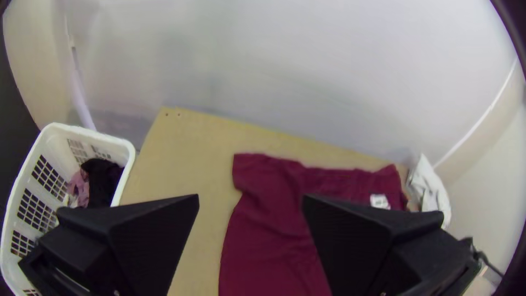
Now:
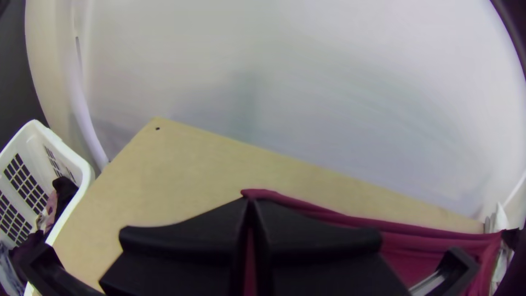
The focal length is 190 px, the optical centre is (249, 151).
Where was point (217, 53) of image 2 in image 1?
[197, 69]
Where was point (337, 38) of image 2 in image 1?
[262, 60]
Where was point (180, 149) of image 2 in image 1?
[184, 124]
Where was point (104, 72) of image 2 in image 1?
[111, 77]
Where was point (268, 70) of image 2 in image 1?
[225, 77]
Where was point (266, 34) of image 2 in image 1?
[224, 59]
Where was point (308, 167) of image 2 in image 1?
[249, 126]
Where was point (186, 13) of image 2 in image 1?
[177, 46]
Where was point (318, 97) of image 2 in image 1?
[253, 89]
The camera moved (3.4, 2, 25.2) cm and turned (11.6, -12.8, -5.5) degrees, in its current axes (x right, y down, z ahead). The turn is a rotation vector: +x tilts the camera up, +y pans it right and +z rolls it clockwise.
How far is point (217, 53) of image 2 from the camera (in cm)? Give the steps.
Same point in image 1: (197, 69)
Lens distortion: too large to triangulate
Depth by eye: about 25.6 cm
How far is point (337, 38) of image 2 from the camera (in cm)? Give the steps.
Same point in image 1: (262, 60)
Lens distortion: too large to triangulate
Depth by eye: about 19.9 cm
